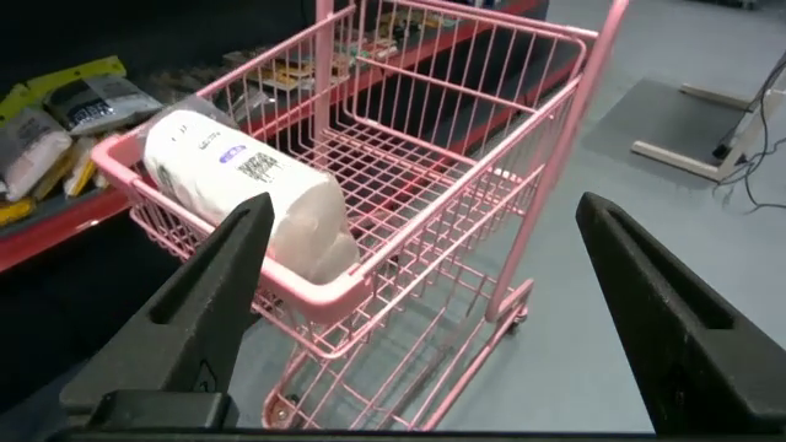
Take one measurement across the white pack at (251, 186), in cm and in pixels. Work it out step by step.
Real size ≈ 19.7 cm
Endpoints: (155, 125), (358, 255)
Size in pixels = sqrt((358 - 155)^2 + (255 - 125)^2) = 241 px
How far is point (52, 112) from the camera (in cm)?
70.0
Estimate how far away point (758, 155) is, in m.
1.600
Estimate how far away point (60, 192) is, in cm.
68.7
